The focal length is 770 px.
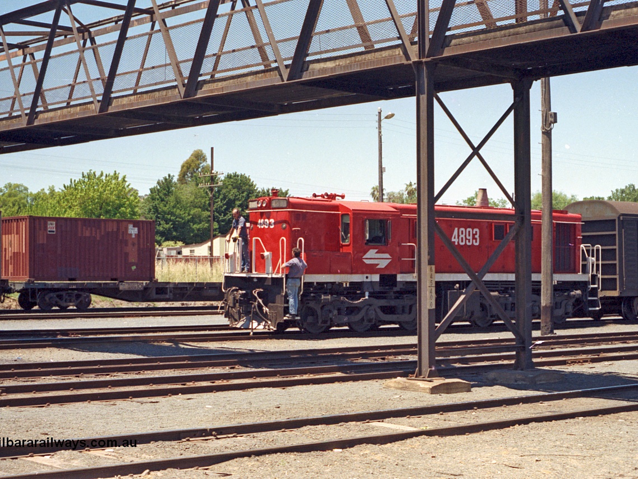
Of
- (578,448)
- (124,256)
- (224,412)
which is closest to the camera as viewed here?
(578,448)

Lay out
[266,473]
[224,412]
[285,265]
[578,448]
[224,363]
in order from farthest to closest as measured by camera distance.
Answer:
[285,265], [224,363], [224,412], [578,448], [266,473]

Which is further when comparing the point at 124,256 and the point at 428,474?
the point at 124,256

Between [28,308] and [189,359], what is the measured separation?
59.6 feet

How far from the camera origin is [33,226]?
96.6ft

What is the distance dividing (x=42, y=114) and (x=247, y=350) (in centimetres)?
658

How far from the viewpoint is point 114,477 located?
6519 millimetres

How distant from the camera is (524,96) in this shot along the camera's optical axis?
12.6 metres

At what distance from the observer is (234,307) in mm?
20227

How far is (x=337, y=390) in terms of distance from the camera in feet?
38.8

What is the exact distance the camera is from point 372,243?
69.1 ft

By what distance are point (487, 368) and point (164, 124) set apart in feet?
27.0

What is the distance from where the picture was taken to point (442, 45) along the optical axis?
11223 mm

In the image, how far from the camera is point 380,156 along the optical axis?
132ft

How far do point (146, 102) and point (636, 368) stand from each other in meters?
10.7

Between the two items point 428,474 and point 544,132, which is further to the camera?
point 544,132

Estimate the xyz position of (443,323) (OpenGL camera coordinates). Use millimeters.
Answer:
(1942, -1310, -12031)

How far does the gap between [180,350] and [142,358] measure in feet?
5.94

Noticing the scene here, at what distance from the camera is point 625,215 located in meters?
26.2

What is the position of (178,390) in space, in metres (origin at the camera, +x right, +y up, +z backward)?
(-2.07, -2.21, -11.19)

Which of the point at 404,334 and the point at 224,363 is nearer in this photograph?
the point at 224,363

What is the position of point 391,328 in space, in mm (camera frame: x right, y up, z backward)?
(2202, -2699, -23342)

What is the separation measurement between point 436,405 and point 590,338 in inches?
459
